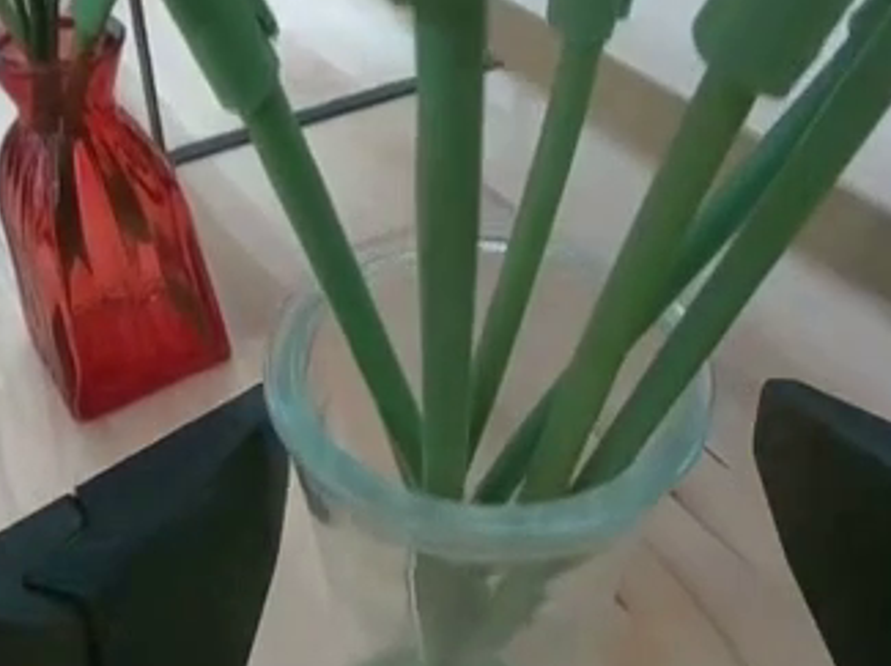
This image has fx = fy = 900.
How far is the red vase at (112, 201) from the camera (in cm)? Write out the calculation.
Real size ≈ 5.0 cm
Opposite edges: (7, 233), (175, 182)
Size in pixels = √((175 − 7)² + (233 − 182)²) = 176 px
Depth = focal length × real size / size in pixels = 900 × 5.0 / 176 = 25.6 cm
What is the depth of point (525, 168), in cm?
38.7
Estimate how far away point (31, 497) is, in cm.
24.9
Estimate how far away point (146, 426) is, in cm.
27.0
